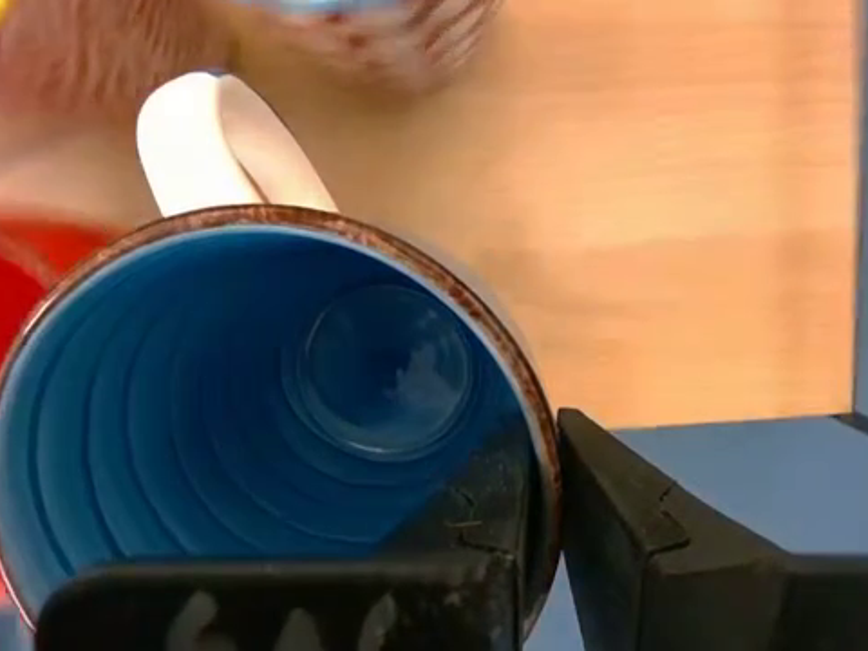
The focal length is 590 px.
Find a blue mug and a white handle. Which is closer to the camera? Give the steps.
Blue mug: pixel (263, 373), depth ~ 14.4 cm
White handle: pixel (219, 152), depth ~ 10.4 cm
Comparison: 10.4 < 14.4
Closer to the camera: white handle
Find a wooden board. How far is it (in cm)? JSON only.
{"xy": [624, 165], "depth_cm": 21.5}
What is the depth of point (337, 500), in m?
0.141
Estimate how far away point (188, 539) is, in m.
0.117
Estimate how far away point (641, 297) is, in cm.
22.2
